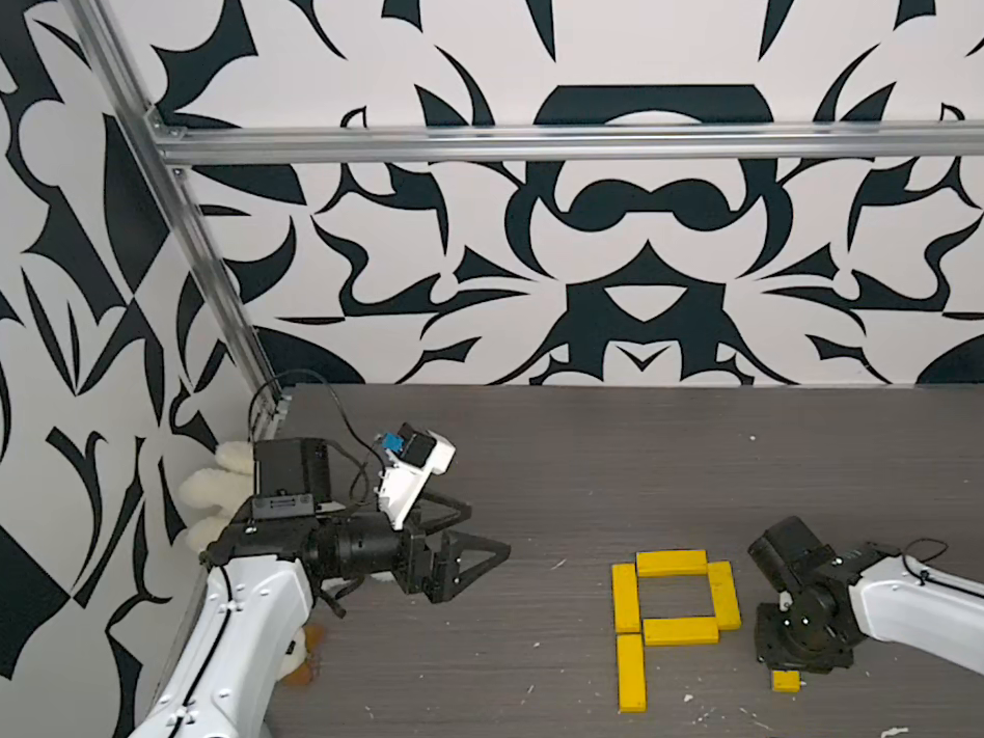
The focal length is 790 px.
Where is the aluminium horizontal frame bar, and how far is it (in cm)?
(333, 141), 94.4 cm
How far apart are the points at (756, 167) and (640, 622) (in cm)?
58.7
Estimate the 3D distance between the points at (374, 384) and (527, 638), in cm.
52.8
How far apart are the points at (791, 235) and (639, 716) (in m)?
0.663
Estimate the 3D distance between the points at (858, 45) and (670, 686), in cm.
76.1
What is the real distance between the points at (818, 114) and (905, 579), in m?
0.598
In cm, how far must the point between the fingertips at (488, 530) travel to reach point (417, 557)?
10.1
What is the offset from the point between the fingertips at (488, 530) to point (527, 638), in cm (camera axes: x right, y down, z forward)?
2.3, 14.5, 16.5
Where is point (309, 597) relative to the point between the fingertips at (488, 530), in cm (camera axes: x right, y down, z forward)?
-10.7, 3.6, -19.4
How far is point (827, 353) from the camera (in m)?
1.228
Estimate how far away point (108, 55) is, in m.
0.847
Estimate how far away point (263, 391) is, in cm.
124.5
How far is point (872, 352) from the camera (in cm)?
122.3
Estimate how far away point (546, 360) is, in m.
1.232
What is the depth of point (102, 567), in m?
0.879
